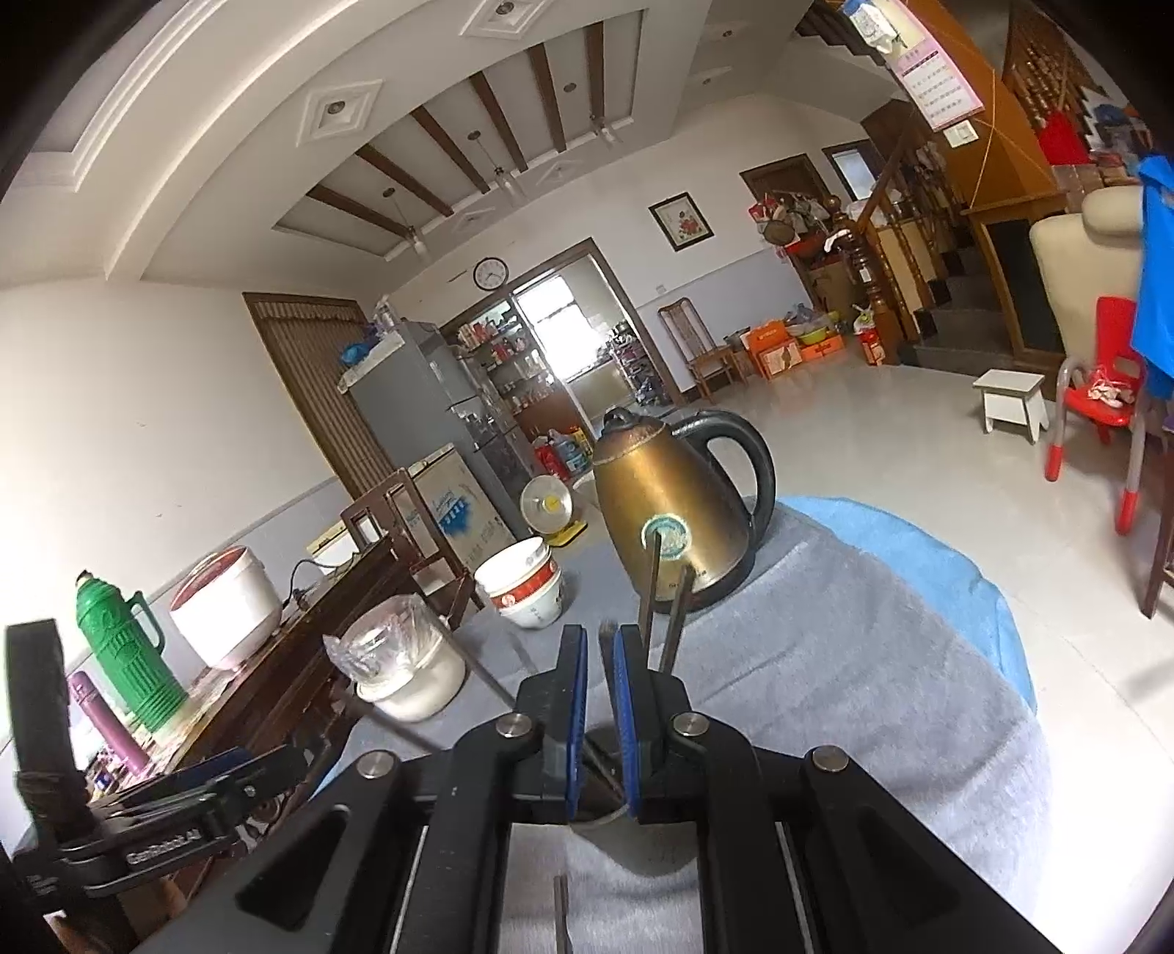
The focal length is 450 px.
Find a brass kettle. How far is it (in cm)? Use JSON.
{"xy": [658, 475], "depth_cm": 46.3}
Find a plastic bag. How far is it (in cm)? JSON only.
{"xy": [381, 650], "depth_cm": 53.9}
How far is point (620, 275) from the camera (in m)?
4.089
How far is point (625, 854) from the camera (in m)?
0.218
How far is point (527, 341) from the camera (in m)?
4.417
